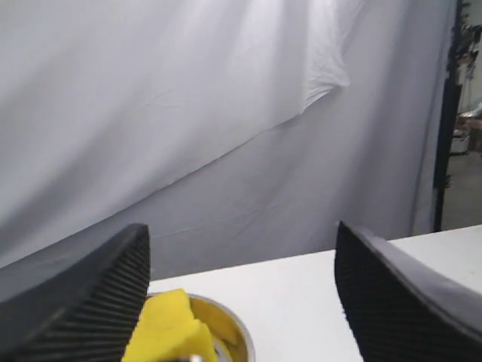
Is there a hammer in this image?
No.
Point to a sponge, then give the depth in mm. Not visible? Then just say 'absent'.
(x=169, y=328), 396 mm
